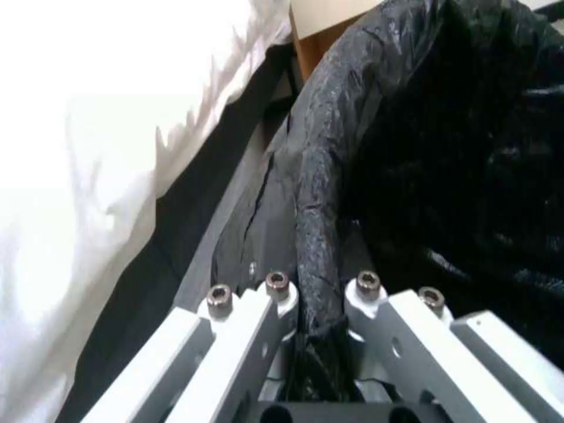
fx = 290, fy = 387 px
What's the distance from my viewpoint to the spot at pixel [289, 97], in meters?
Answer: About 1.275 meters.
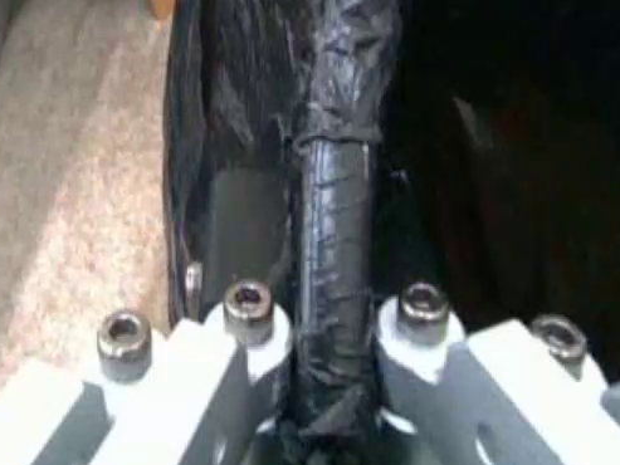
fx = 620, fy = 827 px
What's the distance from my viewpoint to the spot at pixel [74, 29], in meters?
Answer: About 0.700 meters.
